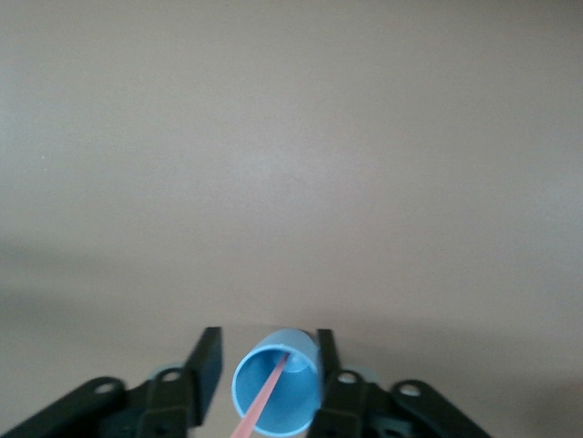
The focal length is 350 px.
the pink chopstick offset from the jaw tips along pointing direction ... 4.9 cm
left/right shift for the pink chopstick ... 1.7 cm left
